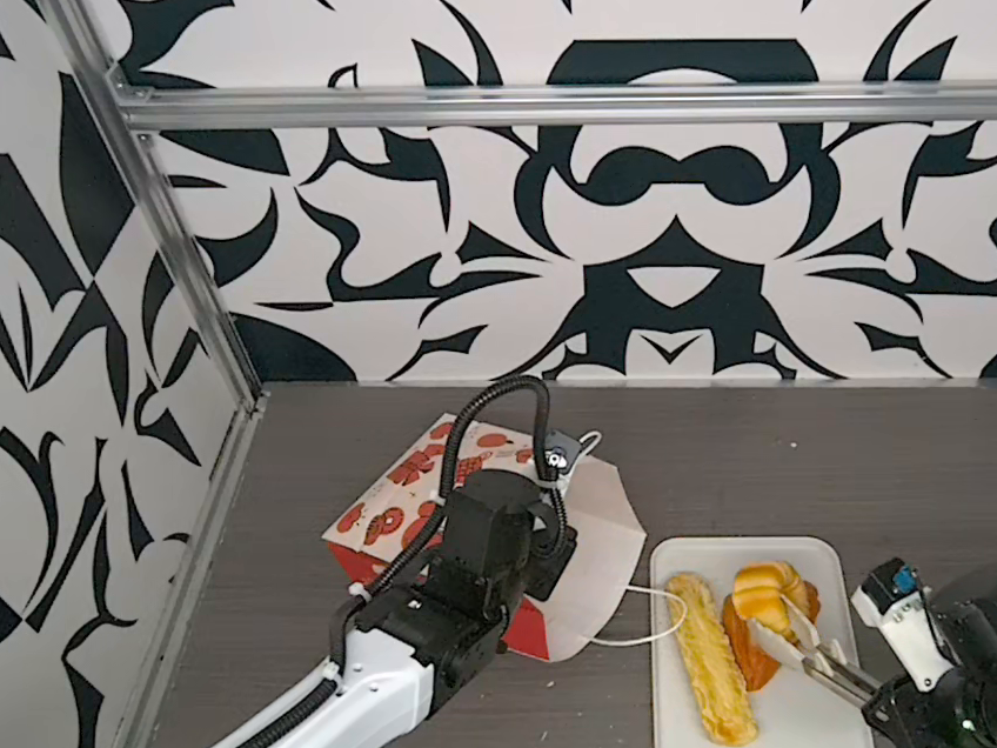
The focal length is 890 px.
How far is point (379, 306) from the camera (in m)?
1.173
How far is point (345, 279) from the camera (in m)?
1.147
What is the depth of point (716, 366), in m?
1.262
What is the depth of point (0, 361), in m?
0.803
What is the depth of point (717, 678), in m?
0.917
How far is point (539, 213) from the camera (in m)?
1.079
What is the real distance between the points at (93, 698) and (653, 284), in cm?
79.3
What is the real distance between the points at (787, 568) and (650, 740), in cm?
22.1
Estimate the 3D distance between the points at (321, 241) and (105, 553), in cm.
43.8
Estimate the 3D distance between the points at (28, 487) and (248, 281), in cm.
40.3
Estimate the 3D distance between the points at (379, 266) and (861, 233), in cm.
60.7
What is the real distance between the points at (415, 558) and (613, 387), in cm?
64.1
